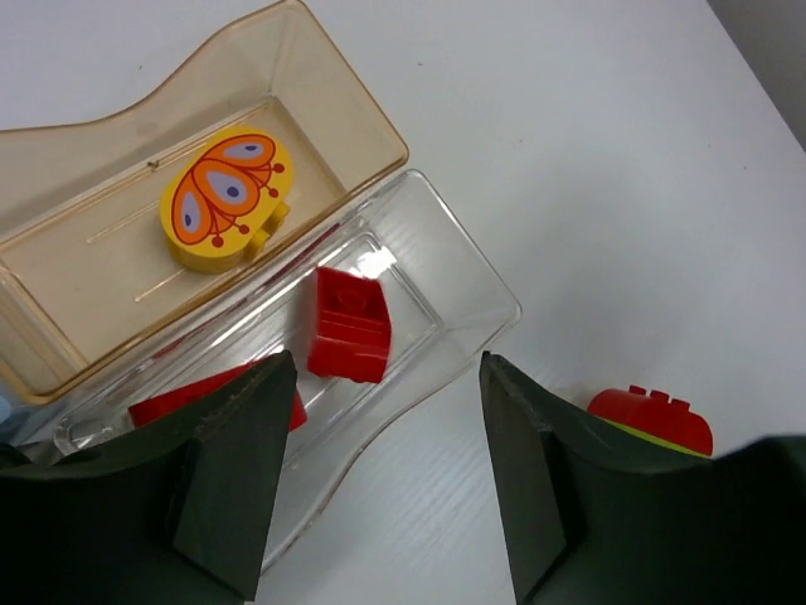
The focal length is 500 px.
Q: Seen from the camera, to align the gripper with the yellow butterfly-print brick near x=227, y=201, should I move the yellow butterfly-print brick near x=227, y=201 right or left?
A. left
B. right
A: B.
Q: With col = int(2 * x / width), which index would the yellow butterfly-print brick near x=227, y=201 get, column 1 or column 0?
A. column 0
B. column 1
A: A.
